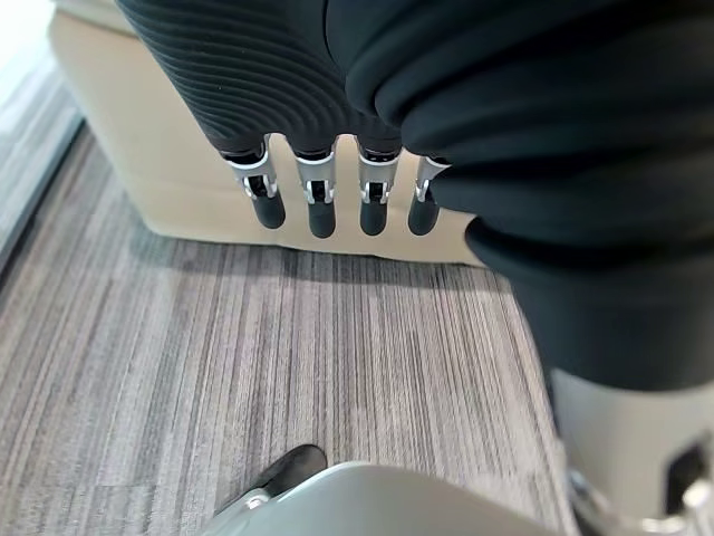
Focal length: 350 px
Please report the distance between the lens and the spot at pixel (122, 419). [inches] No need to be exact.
approx. 20 in
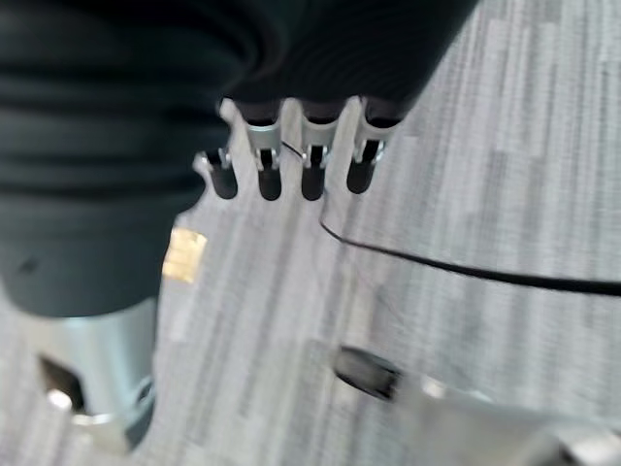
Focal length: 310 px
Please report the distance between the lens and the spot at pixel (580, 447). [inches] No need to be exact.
approx. 8 in
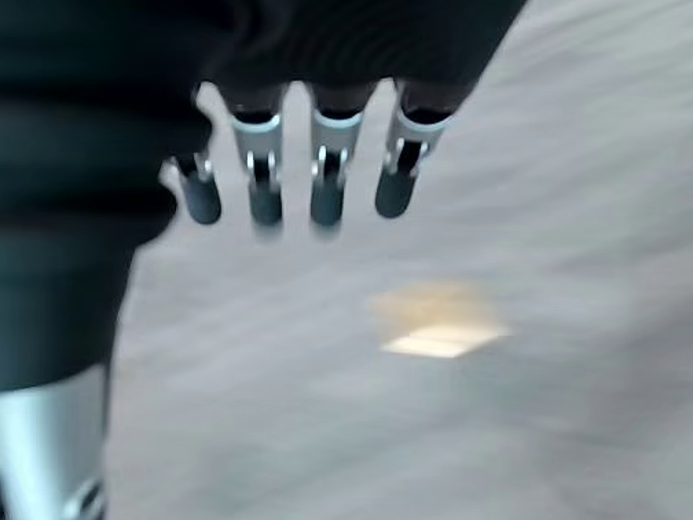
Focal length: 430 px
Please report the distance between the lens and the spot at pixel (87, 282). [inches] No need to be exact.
approx. 2 in
